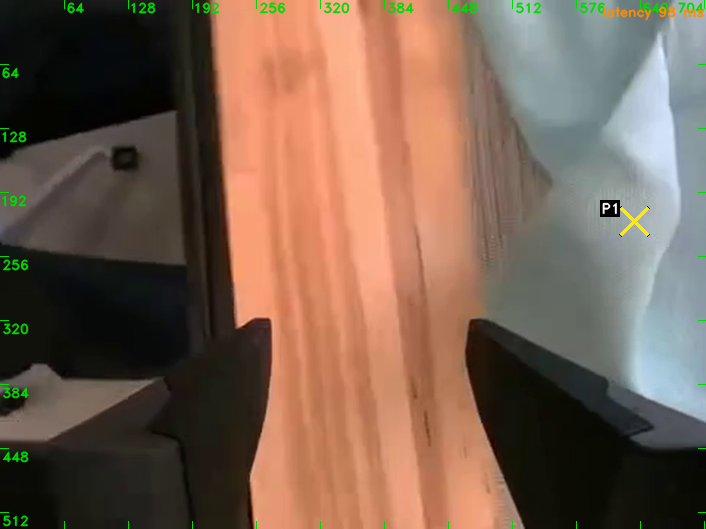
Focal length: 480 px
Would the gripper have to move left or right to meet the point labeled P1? Right.
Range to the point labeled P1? 134 mm.
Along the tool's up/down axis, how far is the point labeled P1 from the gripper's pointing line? Up: 21 mm.
